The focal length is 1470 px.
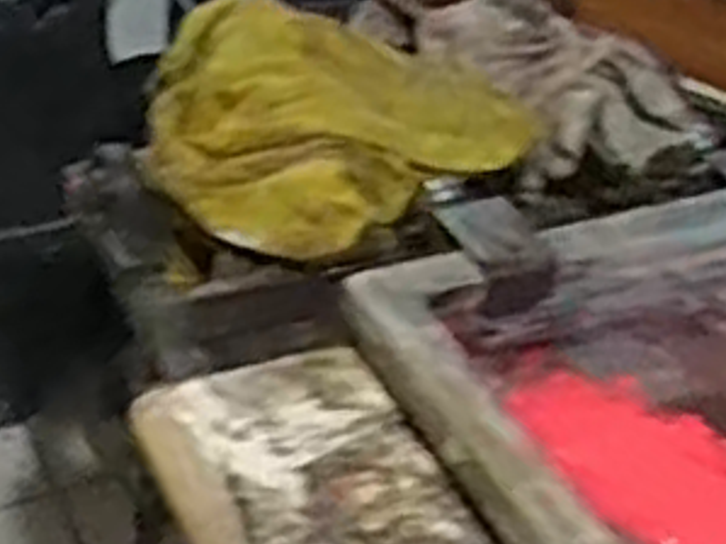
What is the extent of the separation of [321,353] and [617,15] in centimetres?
100.7

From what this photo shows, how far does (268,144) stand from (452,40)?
0.205 meters

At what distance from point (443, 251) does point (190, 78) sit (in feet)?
0.861

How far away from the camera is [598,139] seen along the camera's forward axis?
112.2 centimetres

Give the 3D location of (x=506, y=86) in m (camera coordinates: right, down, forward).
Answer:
(0.111, -0.145, 1.161)

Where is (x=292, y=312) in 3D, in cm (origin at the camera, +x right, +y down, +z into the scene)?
(-4.6, 2.6, 95.3)

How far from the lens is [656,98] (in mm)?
1199

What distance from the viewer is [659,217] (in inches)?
41.30

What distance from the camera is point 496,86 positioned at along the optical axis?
45.51 inches

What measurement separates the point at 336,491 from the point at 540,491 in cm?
12.3

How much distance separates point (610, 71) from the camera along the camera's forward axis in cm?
119.5

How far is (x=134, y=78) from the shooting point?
1.530m

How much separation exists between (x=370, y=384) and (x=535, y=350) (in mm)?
109

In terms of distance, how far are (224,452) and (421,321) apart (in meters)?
0.151

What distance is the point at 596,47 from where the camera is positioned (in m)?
1.189

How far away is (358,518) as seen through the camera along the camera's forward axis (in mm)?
862

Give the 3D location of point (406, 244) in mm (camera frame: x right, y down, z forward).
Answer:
(29, -19, 997)

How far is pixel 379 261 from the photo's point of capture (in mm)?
983
